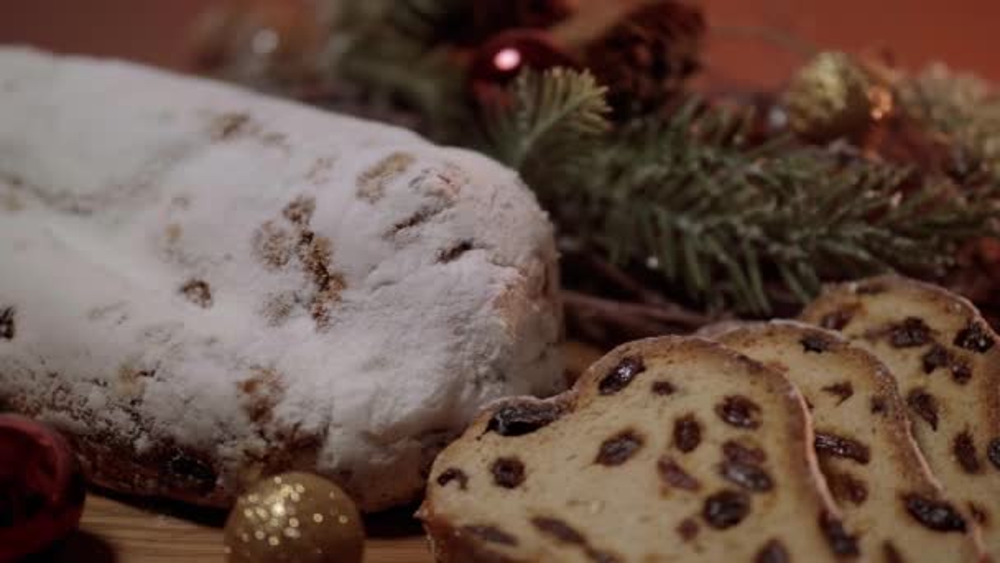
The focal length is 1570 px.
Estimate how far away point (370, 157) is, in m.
0.381
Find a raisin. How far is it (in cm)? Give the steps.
Pixel: (523, 418)
Edges: (487, 425), (561, 410)
Span in the image = √((561 - 487)² + (425 - 410)²) = 76 px
Actual span ≈ 1.7 cm
Distance = focal length · actual span / span in the image = 1570 · 1.7 / 76 = 35.1 cm
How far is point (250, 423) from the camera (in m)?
0.354
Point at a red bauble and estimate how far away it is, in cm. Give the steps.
Pixel: (513, 60)
Edges: (469, 76), (556, 45)
Span in the image = √((556 - 469)² + (76 - 45)²) = 92 px
Actual span ≈ 2.7 cm
Distance = focal length · actual span / span in the image = 1570 · 2.7 / 92 = 46.1 cm
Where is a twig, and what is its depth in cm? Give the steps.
Pixel: (634, 315)
Edges: (566, 307), (717, 320)
Span in the image = √((717 - 566)² + (320 - 307)²) = 152 px
Actual span ≈ 4.3 cm
Distance = focal length · actual span / span in the image = 1570 · 4.3 / 152 = 44.4 cm
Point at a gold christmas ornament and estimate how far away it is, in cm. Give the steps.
Pixel: (834, 99)
Edges: (785, 101), (890, 96)
Span in the image = √((890 - 785)² + (101 - 96)²) = 105 px
Actual span ≈ 2.9 cm
Distance = focal length · actual span / span in the image = 1570 · 2.9 / 105 = 43.4 cm
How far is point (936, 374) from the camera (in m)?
0.371
